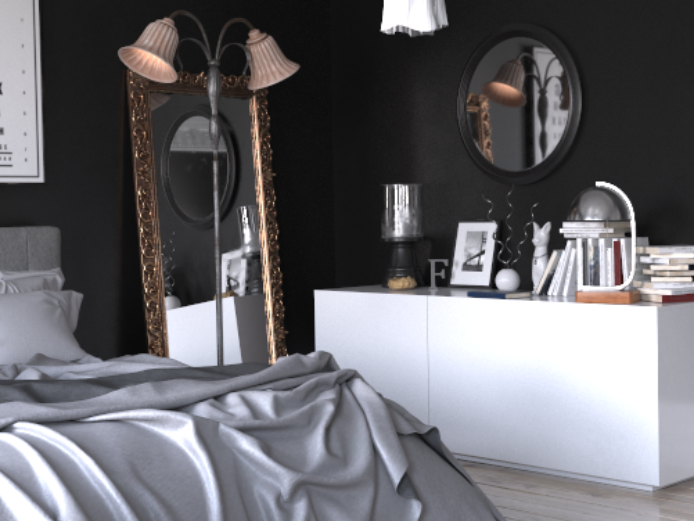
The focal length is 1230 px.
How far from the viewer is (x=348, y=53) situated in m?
8.00

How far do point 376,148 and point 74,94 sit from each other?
1.96m

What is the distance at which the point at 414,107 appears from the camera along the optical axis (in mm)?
7585

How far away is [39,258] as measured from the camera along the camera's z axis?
6.56 metres

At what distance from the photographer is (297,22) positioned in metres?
7.93

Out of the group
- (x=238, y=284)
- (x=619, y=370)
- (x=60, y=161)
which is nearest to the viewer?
(x=619, y=370)

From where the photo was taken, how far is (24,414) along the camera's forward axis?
4.06 m

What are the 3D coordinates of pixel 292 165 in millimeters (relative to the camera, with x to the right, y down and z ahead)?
(-342, -609, 7926)

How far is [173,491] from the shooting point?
3990 mm

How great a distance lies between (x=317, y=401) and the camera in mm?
4540

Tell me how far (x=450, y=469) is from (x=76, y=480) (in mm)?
1567

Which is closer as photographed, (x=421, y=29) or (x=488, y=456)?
(x=421, y=29)

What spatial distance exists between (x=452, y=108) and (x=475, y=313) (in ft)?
4.97

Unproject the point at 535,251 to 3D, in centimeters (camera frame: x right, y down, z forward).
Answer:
(101, -5, 652)

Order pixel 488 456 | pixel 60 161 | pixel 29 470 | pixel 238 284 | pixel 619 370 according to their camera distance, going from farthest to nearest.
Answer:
pixel 238 284, pixel 60 161, pixel 488 456, pixel 619 370, pixel 29 470

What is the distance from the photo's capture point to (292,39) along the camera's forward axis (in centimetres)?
791

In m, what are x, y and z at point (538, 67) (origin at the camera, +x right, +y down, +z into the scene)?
(1.07, -1.09, 6.83)

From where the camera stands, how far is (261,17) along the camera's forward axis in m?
7.73

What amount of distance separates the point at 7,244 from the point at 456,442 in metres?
2.54

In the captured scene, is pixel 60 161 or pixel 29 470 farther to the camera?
pixel 60 161

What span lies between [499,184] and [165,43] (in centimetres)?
207

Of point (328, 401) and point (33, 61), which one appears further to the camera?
point (33, 61)

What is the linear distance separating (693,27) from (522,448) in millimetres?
2318
